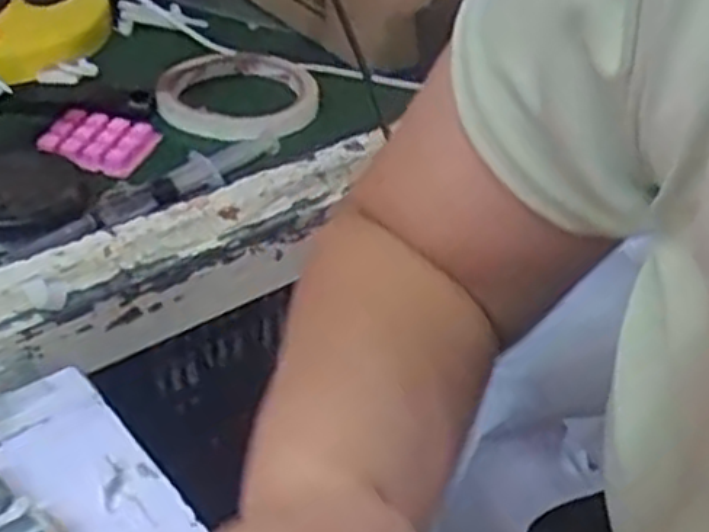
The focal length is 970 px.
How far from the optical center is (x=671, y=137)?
0.26 m

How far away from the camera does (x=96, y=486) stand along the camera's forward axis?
38.4cm

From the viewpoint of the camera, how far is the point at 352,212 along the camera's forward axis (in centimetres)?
39.3

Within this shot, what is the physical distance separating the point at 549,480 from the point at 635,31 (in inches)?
24.43

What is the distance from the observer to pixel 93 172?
1.841ft

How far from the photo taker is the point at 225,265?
0.51 metres

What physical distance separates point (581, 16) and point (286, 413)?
14.1 centimetres

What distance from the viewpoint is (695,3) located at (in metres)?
0.24

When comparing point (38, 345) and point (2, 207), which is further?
point (2, 207)

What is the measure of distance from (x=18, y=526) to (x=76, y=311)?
0.13 metres

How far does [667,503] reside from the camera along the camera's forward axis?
27.2 centimetres

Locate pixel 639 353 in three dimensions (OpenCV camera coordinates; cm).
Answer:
(8.9, 2.8, 29.5)

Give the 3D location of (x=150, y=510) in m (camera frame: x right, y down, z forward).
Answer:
(-0.081, 0.098, 0.381)

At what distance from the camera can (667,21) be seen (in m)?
0.25

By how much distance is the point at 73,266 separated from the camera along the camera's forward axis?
476mm

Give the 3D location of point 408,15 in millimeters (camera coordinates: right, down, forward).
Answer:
(37, -163, 655)

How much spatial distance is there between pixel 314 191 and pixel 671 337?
11.46 inches

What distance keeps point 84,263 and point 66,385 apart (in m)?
0.07

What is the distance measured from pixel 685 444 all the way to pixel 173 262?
0.29 metres

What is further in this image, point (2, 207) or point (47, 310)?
point (2, 207)
